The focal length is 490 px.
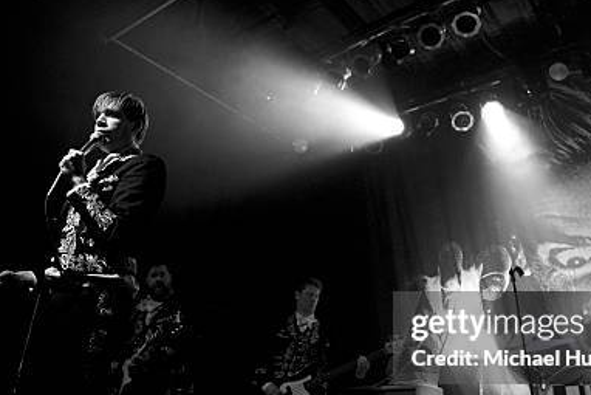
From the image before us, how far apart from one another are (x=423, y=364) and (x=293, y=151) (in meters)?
3.69

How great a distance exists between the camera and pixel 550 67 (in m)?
6.02

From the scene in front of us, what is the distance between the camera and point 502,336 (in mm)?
5764

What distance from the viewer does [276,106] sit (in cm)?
714

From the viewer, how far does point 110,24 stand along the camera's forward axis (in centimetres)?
489

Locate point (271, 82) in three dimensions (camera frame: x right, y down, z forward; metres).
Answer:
(-0.32, -1.54, 6.82)

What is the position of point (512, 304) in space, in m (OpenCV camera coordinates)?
(2.61, 1.29, 5.79)

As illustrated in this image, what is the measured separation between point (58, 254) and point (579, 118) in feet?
20.8

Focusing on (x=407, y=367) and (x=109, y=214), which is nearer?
(x=109, y=214)

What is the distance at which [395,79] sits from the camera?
7.37 metres

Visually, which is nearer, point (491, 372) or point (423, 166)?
point (491, 372)

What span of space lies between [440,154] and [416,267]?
173 cm

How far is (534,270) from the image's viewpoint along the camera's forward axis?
5988 millimetres

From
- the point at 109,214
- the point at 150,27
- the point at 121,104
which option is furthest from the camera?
the point at 150,27

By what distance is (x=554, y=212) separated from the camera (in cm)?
615

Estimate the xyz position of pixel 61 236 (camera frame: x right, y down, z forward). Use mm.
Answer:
(-1094, 184, 2324)

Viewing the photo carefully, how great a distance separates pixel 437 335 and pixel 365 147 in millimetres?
2977

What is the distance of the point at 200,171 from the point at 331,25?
285 centimetres

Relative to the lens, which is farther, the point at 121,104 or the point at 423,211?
the point at 423,211

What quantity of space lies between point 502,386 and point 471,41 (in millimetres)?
4609

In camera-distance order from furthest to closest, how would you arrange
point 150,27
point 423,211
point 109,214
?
1. point 423,211
2. point 150,27
3. point 109,214

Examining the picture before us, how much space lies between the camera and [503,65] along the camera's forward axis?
6356 millimetres

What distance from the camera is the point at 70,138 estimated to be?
449 cm
